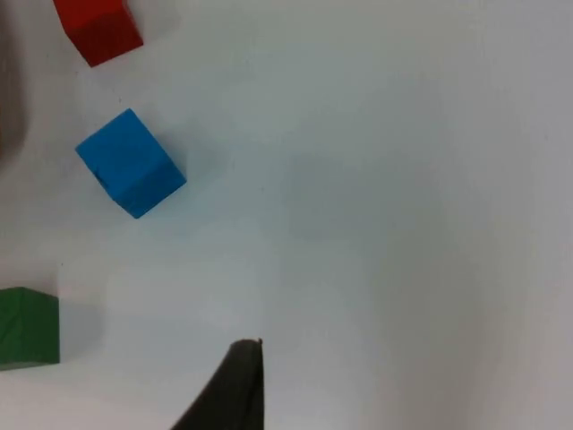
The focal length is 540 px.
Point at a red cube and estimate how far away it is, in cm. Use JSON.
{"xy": [100, 27], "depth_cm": 42.3}
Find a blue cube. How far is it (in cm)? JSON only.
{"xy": [126, 159], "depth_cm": 38.0}
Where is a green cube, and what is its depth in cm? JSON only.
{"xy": [29, 313], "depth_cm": 36.5}
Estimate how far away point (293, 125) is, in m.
0.432
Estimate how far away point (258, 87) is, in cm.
44.3
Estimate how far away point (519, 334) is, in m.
0.377
